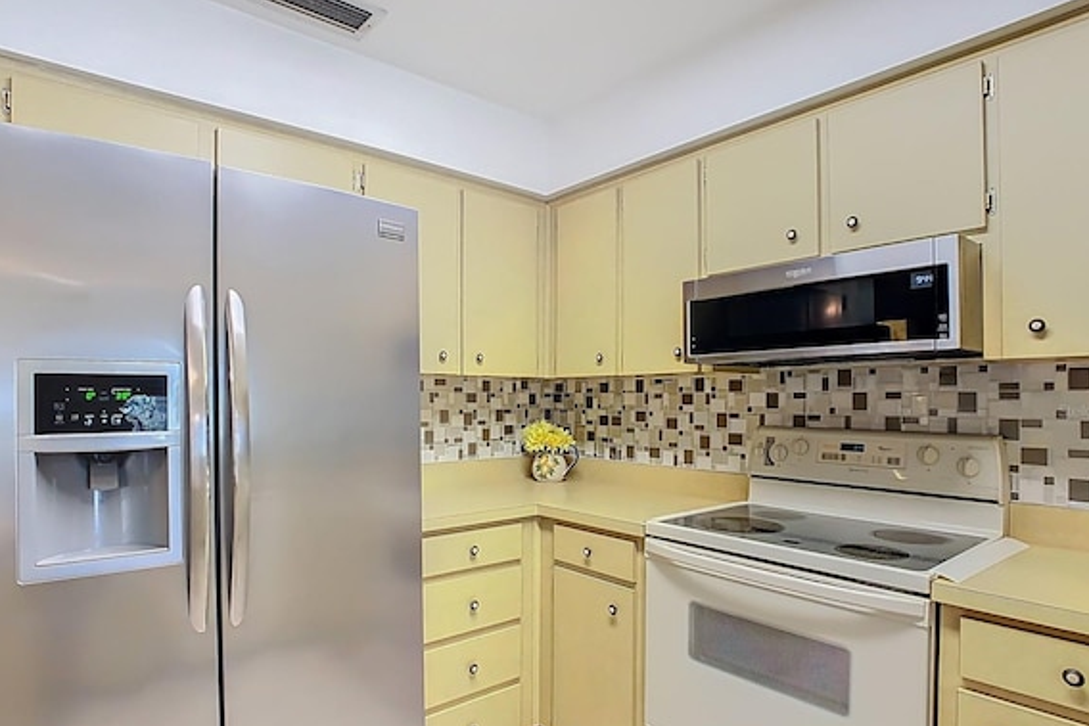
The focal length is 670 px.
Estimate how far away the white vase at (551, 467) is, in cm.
281.4
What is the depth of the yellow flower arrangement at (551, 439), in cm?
278.4
